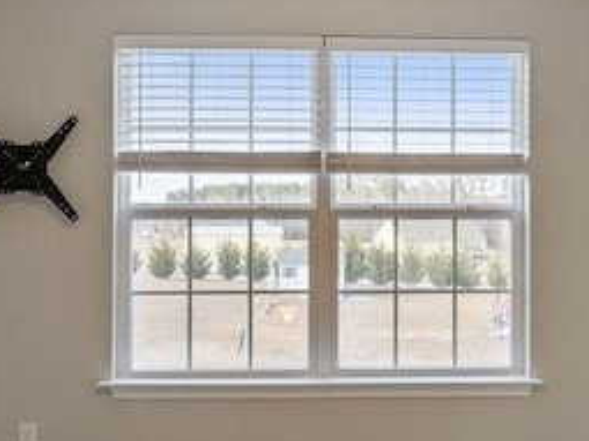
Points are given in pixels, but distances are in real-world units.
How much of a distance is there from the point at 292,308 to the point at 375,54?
1.22 meters

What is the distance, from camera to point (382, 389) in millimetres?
3350

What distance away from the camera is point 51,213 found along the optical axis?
11.2ft

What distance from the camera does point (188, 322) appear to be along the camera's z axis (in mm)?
3456

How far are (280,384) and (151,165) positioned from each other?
1143 millimetres

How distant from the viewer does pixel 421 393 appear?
3340 mm

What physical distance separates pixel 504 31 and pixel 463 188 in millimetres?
738

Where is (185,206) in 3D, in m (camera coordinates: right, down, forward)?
(-0.49, -0.06, 3.47)

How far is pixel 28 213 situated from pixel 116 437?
1071 mm

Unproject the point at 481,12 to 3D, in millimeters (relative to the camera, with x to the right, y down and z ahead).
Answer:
(860, -945, 3448)

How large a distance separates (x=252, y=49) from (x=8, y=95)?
1.10 metres

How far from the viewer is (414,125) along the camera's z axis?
345cm

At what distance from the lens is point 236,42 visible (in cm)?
345

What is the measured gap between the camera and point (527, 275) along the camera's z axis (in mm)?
3394

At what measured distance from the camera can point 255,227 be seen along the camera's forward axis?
347cm

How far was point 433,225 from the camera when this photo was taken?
3.46 meters

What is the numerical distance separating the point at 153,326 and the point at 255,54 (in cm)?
132

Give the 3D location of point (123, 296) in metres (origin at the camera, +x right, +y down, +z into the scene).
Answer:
(-0.76, 0.35, 3.44)
